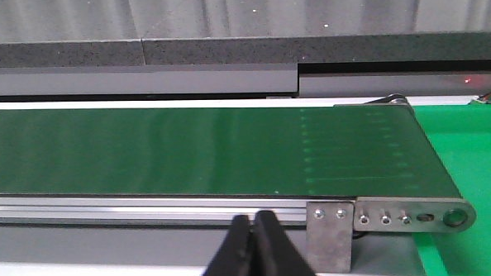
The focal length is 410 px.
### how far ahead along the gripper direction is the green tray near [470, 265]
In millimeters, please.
About 163 mm

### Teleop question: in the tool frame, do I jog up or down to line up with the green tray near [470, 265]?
Down

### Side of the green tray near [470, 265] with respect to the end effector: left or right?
Right

